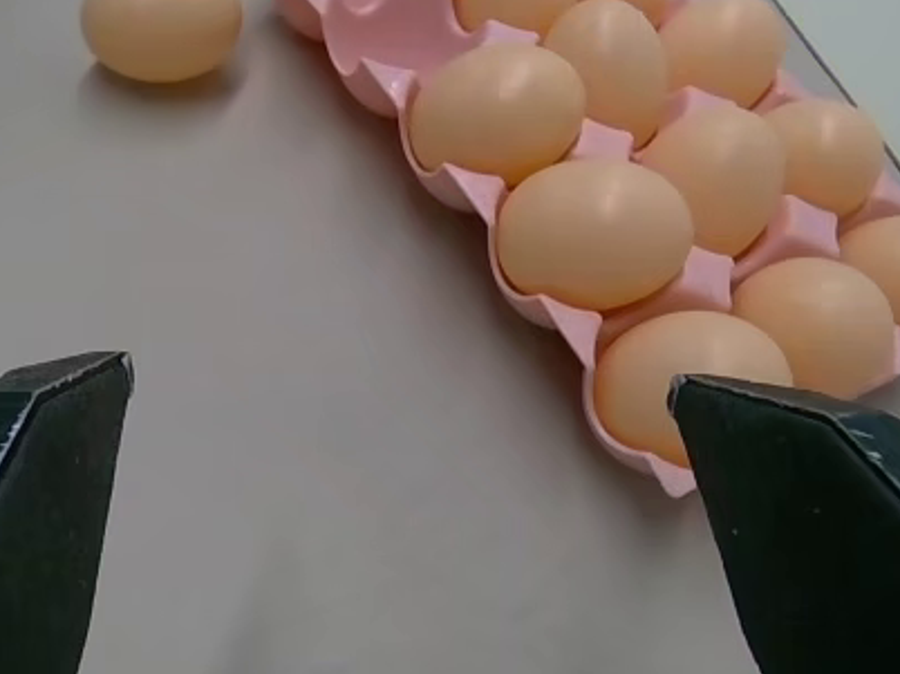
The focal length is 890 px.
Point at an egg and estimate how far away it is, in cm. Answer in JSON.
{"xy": [681, 343], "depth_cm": 21.1}
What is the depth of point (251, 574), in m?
0.194
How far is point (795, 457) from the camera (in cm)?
7.9
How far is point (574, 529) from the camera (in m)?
0.218
